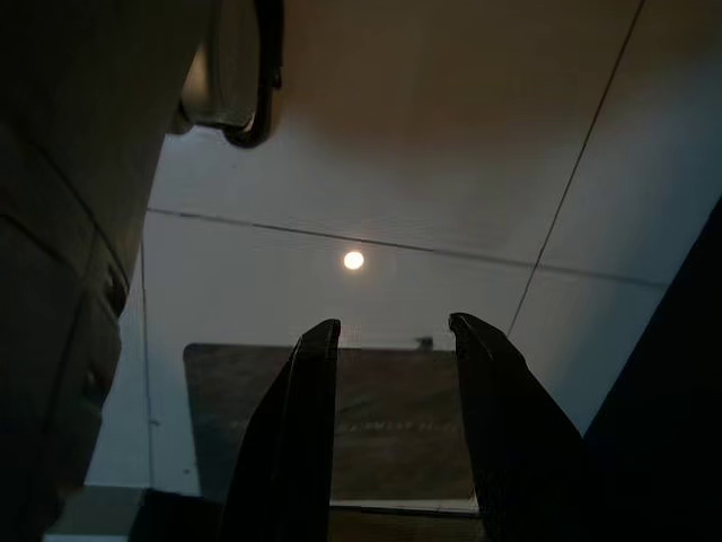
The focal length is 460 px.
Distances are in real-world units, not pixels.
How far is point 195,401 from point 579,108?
75.3 centimetres

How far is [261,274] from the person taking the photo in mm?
681

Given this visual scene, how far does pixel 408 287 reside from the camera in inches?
27.69

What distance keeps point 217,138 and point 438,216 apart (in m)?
0.318

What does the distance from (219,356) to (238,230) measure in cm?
23.1

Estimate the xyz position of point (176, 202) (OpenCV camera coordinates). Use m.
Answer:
(-0.255, -0.083, 0.625)

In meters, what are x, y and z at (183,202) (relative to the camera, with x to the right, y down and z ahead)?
(-0.246, -0.083, 0.625)

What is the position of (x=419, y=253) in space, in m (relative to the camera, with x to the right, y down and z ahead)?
(0.086, -0.014, 0.677)

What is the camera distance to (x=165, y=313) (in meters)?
0.706

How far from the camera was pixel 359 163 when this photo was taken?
60.9 cm

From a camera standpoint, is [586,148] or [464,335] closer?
[464,335]

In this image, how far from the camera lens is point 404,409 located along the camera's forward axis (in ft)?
2.696

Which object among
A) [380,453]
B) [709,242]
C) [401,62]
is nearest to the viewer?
[401,62]

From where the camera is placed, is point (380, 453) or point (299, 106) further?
point (380, 453)

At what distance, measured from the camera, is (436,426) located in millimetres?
846

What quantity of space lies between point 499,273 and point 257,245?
36.8 centimetres

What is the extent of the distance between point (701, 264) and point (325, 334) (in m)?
0.789

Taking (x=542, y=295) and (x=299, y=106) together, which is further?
(x=542, y=295)

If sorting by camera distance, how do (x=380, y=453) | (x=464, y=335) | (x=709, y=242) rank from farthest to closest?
(x=380, y=453), (x=709, y=242), (x=464, y=335)

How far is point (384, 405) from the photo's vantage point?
2.673ft

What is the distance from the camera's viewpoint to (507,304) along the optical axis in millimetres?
727

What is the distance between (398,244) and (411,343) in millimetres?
185

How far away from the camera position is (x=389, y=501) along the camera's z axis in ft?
3.065
